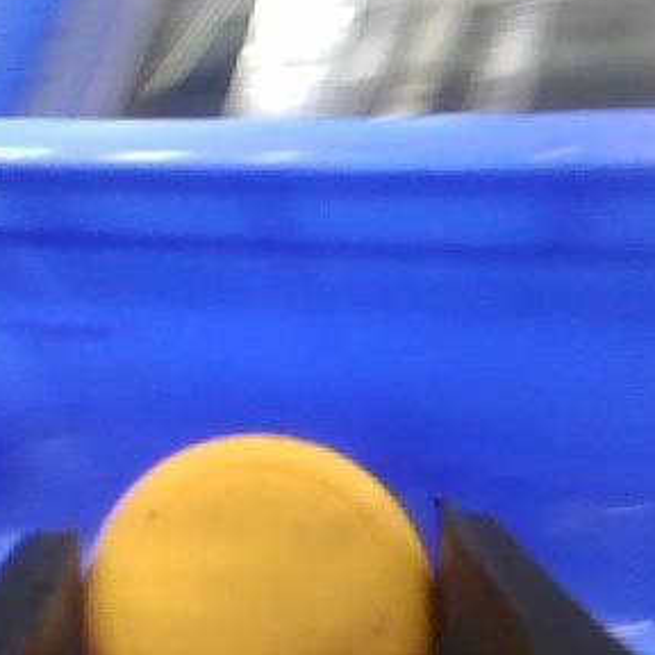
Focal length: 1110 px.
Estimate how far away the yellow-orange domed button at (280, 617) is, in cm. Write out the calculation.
Physical size ≈ 3.3 cm
Edges: (87, 617), (428, 617)
Apparent size = 428 − 87 = 341 px
Distance = focal length × physical size / apparent size = 1110 × 3.3 / 341 = 10.7 cm
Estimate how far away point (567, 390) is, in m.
0.300
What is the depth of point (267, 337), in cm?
31.2
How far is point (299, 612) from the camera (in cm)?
10.6
